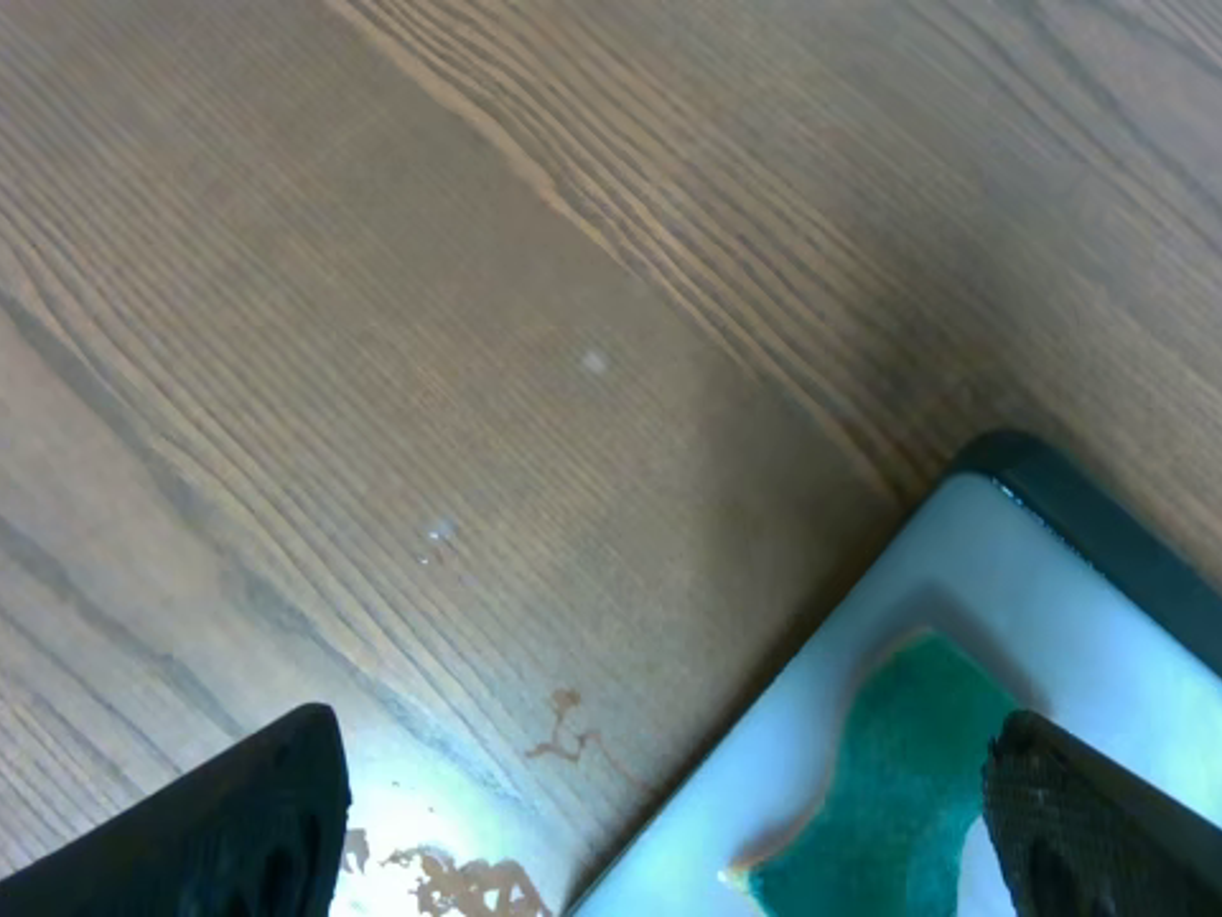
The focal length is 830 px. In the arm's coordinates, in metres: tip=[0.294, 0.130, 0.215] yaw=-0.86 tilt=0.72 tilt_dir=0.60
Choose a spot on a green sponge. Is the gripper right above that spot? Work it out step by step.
Green sponge: pixel (869, 864)
Going straight down, the gripper lands at: (608, 703)
Error right in the image ~ 0.087 m
Error up in the image ~ -0.051 m
Image right, in the arm's axes = (cos(yaw), sin(yaw)) = (cos(-0.86), sin(-0.86)) = (0.652, -0.758)
Image up, in the arm's axes = (-sin(yaw), cos(yaw)) = (0.758, 0.652)
Move = error right * image right + error up * image up = 0.087 * (0.652, -0.758) + (-0.051) * (0.758, 0.652) = (0.018, -0.099) m
Target = tip + move = (0.294, 0.130) + (0.018, -0.099) = (0.312, 0.031) m
Distance to move = sqrt(0.018**2 + (-0.099)**2) = 0.101 m
Lined up (within 0.02 m)? 0.101 >= 0.02, so no
